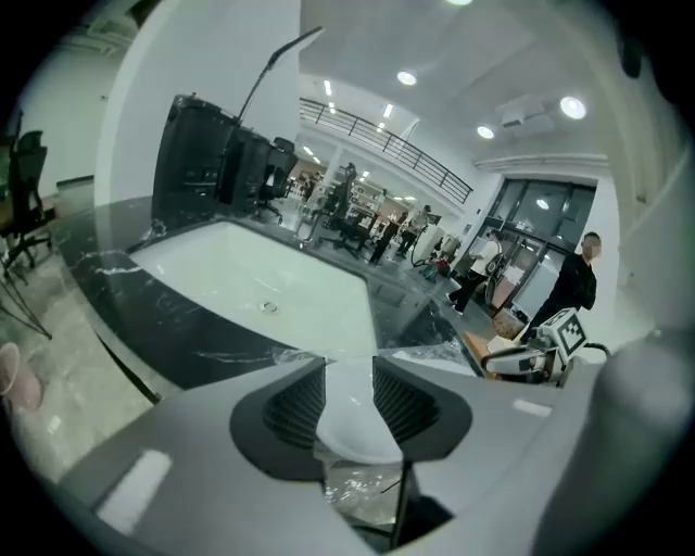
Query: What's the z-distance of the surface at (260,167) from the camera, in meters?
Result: 1.58 m
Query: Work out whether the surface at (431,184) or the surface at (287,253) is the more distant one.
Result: the surface at (431,184)
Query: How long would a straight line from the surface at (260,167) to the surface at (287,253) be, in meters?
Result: 1.90 m
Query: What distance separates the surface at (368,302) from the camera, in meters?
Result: 0.36 m
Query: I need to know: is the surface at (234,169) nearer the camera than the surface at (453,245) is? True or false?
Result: true
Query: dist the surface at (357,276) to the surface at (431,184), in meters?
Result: 6.54 m
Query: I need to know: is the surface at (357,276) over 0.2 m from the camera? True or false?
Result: true
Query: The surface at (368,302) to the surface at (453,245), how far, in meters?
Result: 6.17 m
